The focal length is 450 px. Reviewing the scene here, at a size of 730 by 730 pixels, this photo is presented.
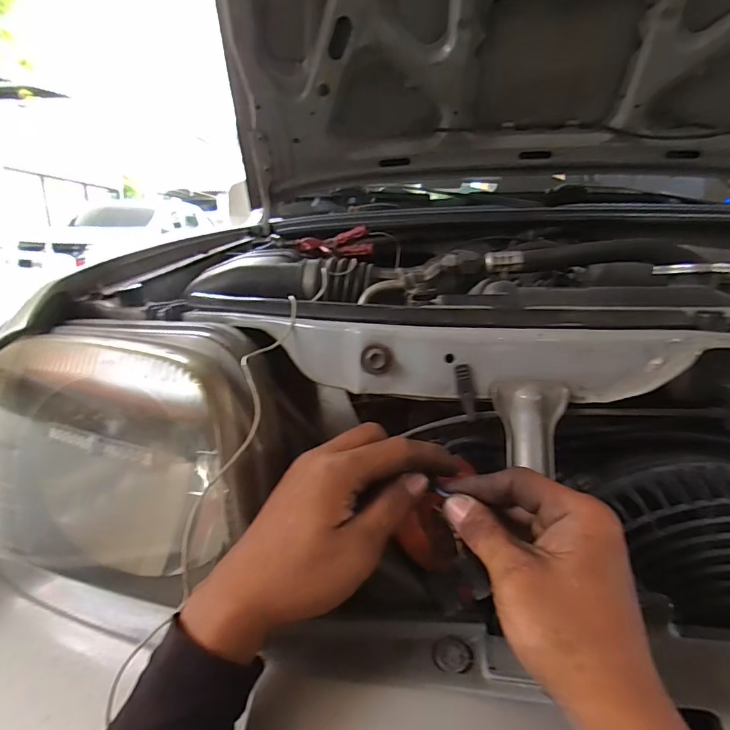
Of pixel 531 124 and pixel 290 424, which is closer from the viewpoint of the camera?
pixel 290 424

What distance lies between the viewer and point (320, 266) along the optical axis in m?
0.530

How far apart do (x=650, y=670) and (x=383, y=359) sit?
21.5 cm

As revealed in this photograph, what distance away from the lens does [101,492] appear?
0.379m

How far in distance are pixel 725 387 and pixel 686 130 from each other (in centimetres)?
87.9

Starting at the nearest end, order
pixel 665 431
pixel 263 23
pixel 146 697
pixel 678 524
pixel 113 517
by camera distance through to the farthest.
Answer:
pixel 146 697
pixel 678 524
pixel 665 431
pixel 113 517
pixel 263 23

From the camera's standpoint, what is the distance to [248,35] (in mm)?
821

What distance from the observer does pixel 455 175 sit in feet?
3.438

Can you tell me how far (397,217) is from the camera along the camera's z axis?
3.297 ft

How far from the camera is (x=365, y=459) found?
0.861 feet

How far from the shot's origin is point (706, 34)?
2.674 feet

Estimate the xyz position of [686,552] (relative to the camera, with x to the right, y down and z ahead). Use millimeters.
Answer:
(219, 128, 305)

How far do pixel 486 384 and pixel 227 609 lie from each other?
0.697 feet

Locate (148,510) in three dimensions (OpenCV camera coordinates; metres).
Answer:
(-0.196, 0.131, 0.404)

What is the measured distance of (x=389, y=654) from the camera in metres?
0.304

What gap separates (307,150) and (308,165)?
3.2 cm

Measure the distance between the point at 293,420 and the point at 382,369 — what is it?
8.9 cm

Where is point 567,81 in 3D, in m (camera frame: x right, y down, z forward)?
(0.404, -0.565, 0.889)

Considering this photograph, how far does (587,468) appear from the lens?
365 mm

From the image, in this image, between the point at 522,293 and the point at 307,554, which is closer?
the point at 307,554

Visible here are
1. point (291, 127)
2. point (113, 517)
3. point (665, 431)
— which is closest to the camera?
point (665, 431)

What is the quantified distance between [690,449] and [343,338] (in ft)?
0.908

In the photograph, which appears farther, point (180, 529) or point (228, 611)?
point (180, 529)
